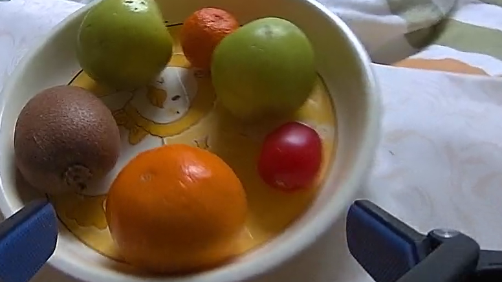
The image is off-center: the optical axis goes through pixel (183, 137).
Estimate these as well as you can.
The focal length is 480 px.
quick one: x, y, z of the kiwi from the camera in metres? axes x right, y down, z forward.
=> [-0.059, 0.019, 0.212]
